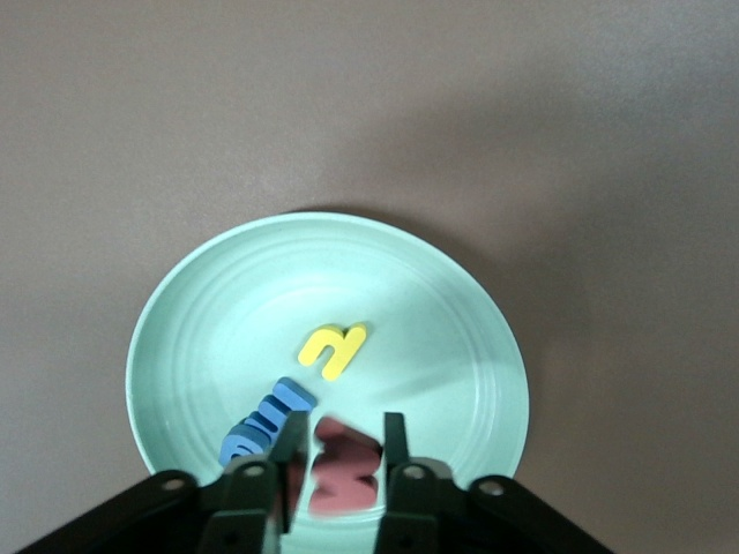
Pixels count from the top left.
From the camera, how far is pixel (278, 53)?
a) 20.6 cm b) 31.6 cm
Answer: a)
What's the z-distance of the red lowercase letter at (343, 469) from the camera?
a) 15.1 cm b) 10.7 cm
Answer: a)
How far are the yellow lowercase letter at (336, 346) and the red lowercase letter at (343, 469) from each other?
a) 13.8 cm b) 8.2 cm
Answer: b)
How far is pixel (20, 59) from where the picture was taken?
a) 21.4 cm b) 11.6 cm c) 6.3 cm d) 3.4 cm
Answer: a)
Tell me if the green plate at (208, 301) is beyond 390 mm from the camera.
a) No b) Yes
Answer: a)
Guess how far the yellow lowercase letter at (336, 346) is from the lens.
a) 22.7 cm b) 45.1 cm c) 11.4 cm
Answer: a)
